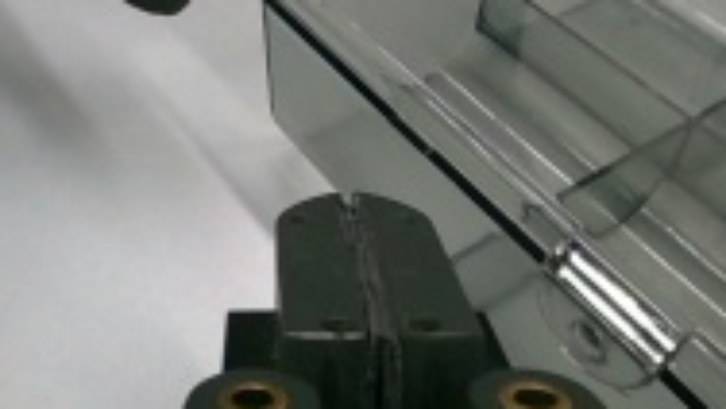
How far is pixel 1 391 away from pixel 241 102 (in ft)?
0.30

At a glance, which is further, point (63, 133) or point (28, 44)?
point (28, 44)

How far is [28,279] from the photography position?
17.2 cm

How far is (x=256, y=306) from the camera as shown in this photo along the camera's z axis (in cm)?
17.0

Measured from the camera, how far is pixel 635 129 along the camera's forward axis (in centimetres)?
20.8

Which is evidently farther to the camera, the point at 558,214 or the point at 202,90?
the point at 202,90

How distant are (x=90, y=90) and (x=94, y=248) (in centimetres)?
5.2

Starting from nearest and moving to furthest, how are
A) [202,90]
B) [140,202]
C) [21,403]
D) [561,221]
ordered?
[561,221], [21,403], [140,202], [202,90]

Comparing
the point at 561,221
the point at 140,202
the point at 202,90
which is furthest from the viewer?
the point at 202,90

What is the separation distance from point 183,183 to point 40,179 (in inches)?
1.34

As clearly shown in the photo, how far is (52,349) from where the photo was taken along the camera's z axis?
0.528 feet

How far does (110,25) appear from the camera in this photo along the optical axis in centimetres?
22.8

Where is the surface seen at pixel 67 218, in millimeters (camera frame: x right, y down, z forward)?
(-67, 3, 183)

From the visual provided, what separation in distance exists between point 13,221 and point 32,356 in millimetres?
37

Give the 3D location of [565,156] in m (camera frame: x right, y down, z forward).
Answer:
(0.046, -0.011, 0.199)

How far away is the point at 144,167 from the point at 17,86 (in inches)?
1.88

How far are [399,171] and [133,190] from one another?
70 millimetres

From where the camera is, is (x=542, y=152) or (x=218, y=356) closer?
(x=218, y=356)

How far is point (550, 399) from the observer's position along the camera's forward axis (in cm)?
7.1

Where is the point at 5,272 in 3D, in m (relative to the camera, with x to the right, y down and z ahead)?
(-0.076, 0.014, 0.172)

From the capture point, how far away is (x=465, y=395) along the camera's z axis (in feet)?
0.23

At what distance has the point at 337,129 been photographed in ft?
0.54

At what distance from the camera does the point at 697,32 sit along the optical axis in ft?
0.76
